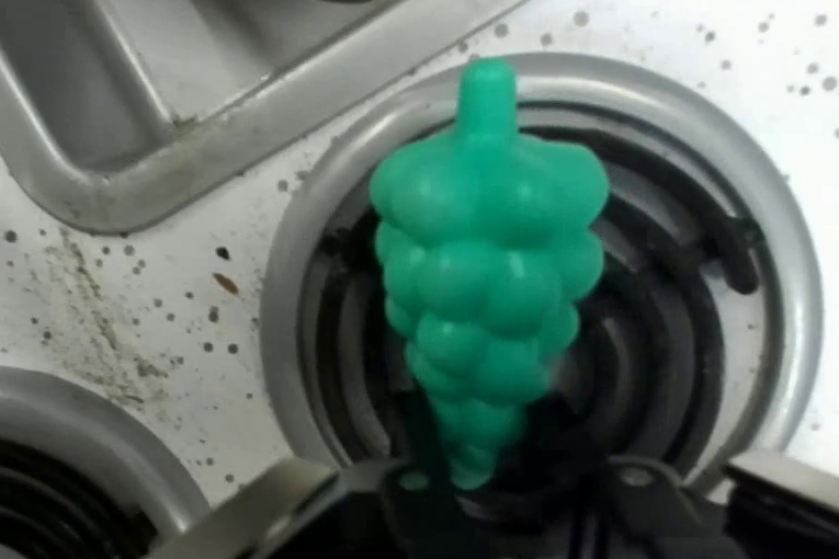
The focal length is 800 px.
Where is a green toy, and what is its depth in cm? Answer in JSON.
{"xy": [487, 195], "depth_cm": 13.6}
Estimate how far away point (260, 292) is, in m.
0.23
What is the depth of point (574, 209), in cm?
13.7
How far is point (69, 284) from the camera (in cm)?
23.5
